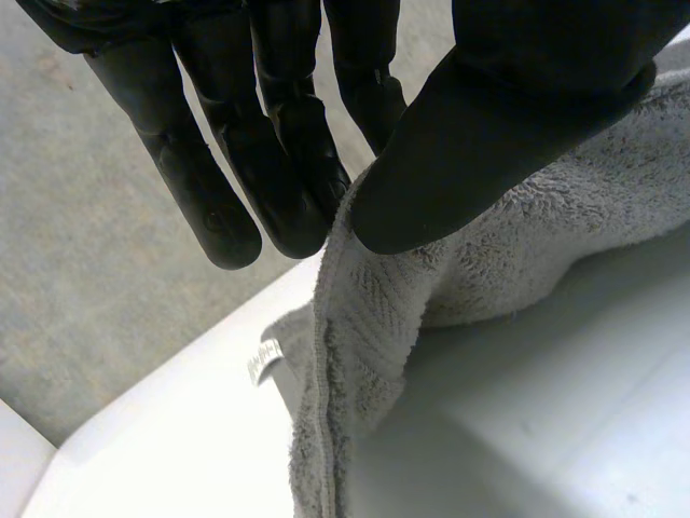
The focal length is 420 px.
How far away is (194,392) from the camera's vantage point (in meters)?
0.498

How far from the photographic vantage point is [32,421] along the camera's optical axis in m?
0.588

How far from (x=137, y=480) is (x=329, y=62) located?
609 mm

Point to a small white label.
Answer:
(265, 359)

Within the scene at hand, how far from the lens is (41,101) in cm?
54.2

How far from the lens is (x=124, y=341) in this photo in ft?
2.019

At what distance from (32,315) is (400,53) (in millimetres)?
678

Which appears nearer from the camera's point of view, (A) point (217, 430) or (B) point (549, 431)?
(B) point (549, 431)

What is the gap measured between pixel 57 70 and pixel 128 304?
1.058ft

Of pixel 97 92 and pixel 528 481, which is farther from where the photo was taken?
pixel 97 92

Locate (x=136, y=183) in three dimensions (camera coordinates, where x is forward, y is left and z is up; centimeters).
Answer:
(59.2, 29.5, 11.1)

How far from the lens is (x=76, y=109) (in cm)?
55.6

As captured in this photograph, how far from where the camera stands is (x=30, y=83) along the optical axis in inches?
21.08

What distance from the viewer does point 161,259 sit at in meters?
0.617

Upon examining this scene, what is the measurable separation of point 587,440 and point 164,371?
1.857ft

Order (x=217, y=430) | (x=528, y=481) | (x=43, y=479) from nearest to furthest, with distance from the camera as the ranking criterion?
(x=528, y=481) → (x=217, y=430) → (x=43, y=479)

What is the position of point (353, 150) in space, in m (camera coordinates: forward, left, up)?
(0.693, -0.011, 0.183)

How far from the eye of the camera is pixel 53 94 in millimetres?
545
